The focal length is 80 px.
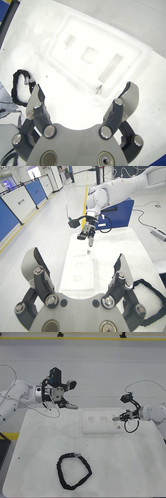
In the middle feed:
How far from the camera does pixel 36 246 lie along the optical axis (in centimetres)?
178.3

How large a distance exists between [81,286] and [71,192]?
17.407 feet

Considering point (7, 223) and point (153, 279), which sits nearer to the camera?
point (153, 279)

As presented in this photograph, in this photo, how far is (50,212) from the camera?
3039mm

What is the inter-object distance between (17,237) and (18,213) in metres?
1.194

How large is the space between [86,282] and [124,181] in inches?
21.70

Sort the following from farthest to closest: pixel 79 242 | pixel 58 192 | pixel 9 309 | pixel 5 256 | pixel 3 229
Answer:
pixel 58 192 > pixel 3 229 > pixel 5 256 > pixel 9 309 > pixel 79 242

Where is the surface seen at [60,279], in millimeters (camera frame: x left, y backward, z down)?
(340, -1126, 473)

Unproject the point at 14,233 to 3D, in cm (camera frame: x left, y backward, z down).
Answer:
(247.7, -253.2, -56.9)

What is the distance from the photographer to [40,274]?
0.076 metres

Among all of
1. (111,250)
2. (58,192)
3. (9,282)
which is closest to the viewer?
(111,250)

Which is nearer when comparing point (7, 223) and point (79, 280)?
point (79, 280)

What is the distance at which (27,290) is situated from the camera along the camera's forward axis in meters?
1.092

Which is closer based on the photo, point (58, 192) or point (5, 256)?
point (5, 256)

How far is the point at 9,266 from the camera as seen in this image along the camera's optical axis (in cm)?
152.5

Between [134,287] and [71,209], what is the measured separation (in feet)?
9.998

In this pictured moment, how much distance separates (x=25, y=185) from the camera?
3.063 m

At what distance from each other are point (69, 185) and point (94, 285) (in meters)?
7.627

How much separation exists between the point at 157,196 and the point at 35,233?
402.5cm

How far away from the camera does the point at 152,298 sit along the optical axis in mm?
345

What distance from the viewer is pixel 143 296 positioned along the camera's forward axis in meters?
0.362

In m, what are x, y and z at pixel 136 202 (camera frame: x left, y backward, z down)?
(-1.612, -2.203, -1.380)

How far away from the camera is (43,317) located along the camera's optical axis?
4.8 cm
